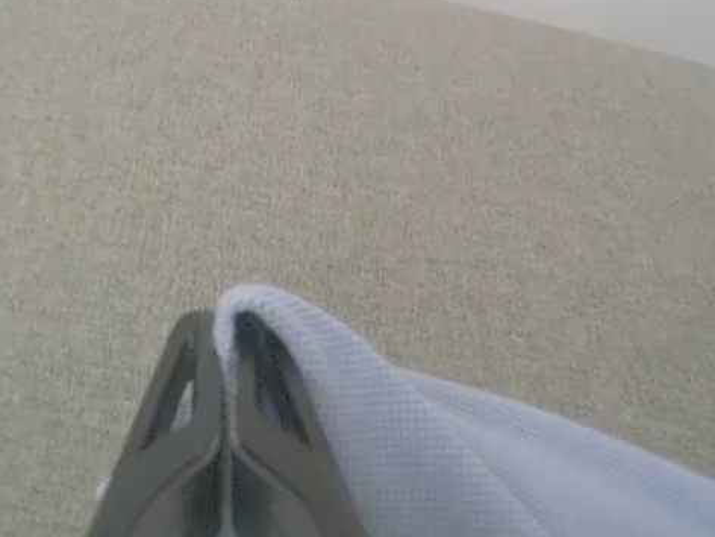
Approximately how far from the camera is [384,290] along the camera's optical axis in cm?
23.5

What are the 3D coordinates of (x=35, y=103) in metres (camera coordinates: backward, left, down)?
(-0.254, 0.116, -0.059)

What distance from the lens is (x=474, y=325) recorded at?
0.235 m

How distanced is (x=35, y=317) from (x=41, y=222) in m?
0.036

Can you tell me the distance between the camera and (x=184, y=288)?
0.708 feet

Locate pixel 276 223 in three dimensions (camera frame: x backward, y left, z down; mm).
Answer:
(-243, 27, -14)

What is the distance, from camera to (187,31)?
312 mm

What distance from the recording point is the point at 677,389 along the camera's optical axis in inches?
9.43

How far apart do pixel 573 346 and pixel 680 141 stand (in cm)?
14.6

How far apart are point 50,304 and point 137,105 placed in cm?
9.7

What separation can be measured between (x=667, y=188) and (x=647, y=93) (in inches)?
2.95

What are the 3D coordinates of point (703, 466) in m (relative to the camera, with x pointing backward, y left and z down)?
(-0.222, -0.093, 0.054)

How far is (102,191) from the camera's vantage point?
234mm

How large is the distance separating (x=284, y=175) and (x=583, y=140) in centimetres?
13.4

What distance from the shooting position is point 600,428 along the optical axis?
22.2 cm

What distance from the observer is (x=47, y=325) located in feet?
0.646

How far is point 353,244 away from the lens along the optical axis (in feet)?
0.803

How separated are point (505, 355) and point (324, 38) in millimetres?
176
